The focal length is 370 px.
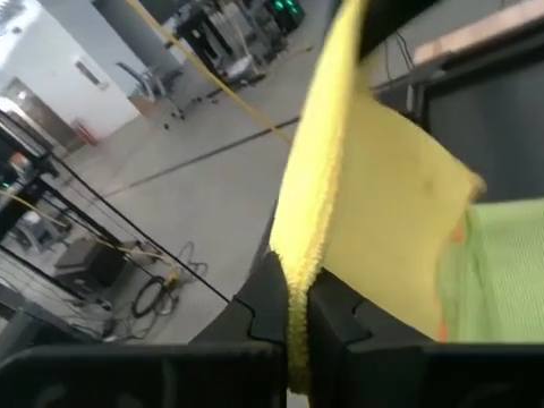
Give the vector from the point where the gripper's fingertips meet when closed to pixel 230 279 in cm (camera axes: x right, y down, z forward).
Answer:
(-24.7, 41.6, 199.8)

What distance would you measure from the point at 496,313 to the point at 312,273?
208 millimetres

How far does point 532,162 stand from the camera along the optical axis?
39.0 centimetres

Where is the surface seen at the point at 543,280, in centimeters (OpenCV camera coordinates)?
(16.5, 4.7, 22.9)

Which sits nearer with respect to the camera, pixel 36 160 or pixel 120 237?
pixel 36 160

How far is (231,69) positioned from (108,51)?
6.931 ft

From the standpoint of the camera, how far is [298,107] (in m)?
3.219

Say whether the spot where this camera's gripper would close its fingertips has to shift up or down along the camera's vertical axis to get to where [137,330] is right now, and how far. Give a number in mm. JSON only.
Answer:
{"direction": "down", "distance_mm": 782}

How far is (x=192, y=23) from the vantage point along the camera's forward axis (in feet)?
15.037

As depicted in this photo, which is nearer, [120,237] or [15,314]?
[15,314]

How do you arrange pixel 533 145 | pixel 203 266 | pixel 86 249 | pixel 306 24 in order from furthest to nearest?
pixel 306 24 > pixel 86 249 > pixel 203 266 > pixel 533 145

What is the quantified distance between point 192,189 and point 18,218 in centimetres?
136.0

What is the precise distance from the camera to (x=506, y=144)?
425 mm

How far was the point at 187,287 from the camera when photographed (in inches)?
89.84

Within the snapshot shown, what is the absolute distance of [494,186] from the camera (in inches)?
15.58

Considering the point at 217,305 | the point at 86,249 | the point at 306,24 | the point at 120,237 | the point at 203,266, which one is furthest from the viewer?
the point at 306,24

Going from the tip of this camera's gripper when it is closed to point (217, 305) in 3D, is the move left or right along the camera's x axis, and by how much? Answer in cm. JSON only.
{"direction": "left", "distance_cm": 31.2}

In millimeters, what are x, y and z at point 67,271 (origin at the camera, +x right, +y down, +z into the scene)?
(-1531, 505, 2649)

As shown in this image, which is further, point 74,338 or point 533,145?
point 74,338

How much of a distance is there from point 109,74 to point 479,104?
6019mm

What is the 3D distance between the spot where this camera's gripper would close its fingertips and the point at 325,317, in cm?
4.2

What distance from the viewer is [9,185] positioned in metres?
2.431

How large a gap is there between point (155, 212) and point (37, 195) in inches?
41.83

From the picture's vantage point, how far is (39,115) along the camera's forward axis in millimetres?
5191

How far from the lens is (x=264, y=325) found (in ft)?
0.208

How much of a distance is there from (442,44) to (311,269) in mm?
695

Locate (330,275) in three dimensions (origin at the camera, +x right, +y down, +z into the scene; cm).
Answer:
(1.4, 1.7, 8.8)
